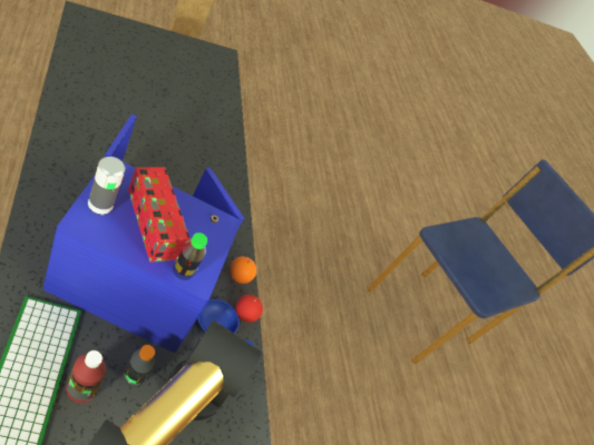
The distance between the lens and the bottle at x=190, y=257 is 3.8 feet.
The distance between the lens and the bowl at x=218, y=314 is 4.9 feet.
The distance between the lens and the surface at x=136, y=304 is 4.1 feet.
The distance between the lens and the surface at x=0, y=234 is 7.1 feet.
